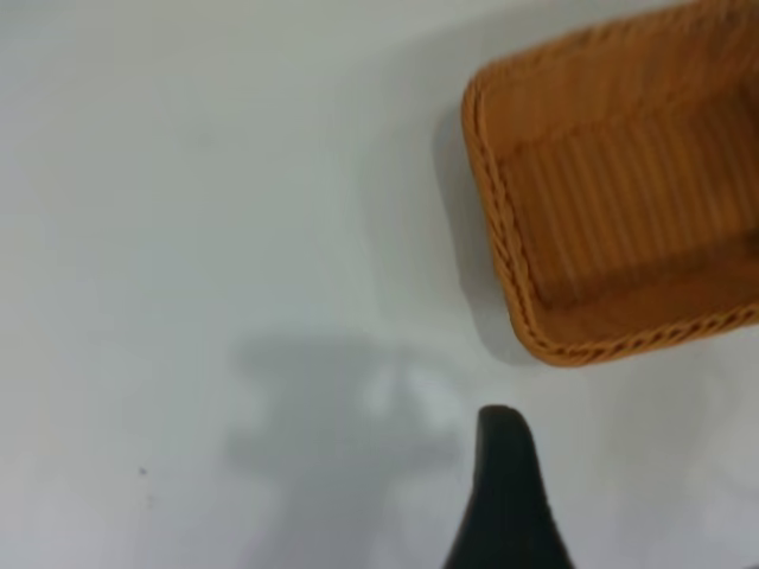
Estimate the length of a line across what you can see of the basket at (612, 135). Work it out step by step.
True size ~ 20.7 cm
Opposite edges: (601, 27), (676, 343)
Apparent size = sqrt((676 - 601)**2 + (343 - 27)**2) = 325 px
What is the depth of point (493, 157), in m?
0.502
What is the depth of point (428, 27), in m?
0.559
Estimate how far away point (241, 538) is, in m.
0.519
